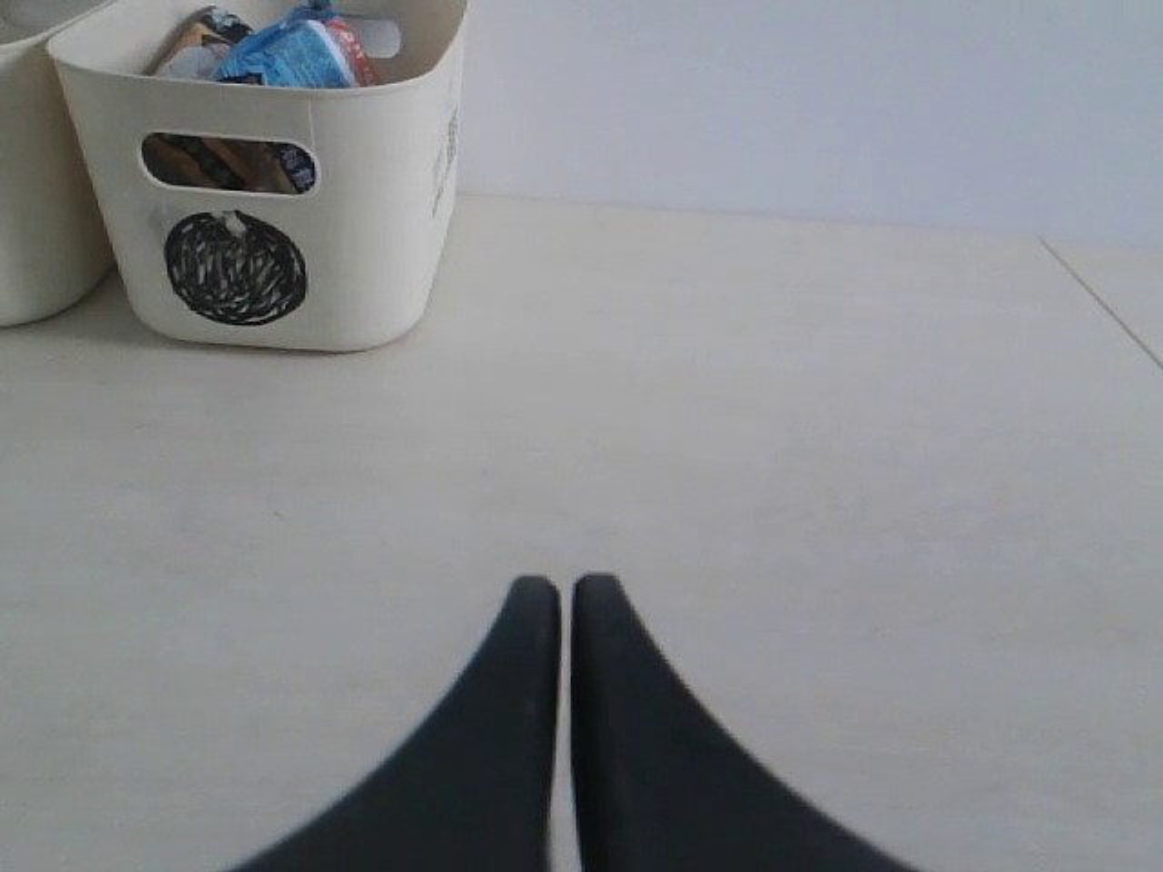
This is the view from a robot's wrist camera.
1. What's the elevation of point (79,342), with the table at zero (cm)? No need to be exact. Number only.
0
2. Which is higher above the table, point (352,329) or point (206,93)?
point (206,93)
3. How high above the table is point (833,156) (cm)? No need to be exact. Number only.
5
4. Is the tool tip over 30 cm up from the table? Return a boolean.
False.
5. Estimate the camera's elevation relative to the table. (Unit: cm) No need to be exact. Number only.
27
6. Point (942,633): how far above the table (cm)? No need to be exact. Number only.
0
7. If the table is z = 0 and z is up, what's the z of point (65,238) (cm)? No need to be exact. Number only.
4
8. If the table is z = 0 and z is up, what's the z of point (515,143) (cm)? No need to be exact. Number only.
4
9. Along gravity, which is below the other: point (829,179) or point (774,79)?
point (829,179)
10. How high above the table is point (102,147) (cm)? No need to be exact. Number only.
11
